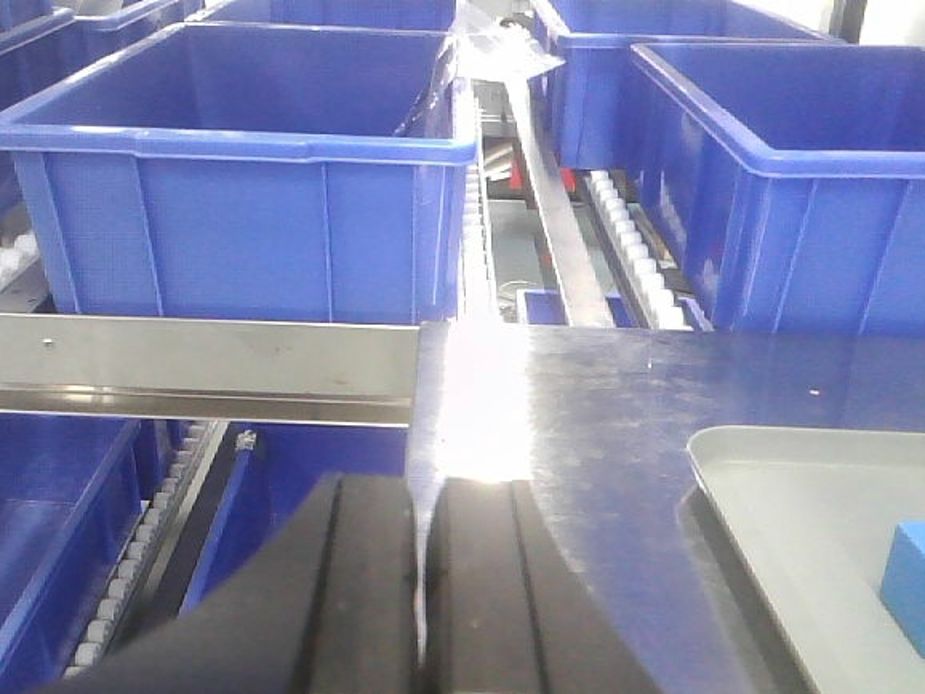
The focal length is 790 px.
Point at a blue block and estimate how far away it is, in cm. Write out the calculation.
Pixel: (914, 586)
Edge pixels: (907, 522), (907, 637)
Span in the image = 637 − 522 = 115 px
Actual span ≈ 4.3 cm
Distance from the camera = focal length × actual span ÷ span in the image = 790 × 4.3 ÷ 115 = 29.5 cm
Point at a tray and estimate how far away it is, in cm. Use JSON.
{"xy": [783, 528], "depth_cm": 36.7}
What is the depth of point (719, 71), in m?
0.925
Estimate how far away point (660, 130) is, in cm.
83.2
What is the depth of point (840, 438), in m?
0.421
